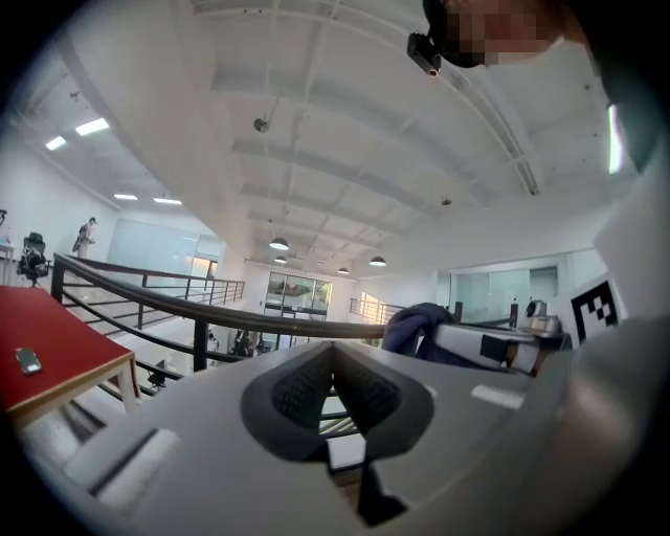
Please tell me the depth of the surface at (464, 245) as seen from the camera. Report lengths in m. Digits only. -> 2.92
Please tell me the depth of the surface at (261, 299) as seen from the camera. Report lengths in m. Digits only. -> 6.04
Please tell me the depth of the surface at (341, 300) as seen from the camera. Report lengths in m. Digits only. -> 6.69
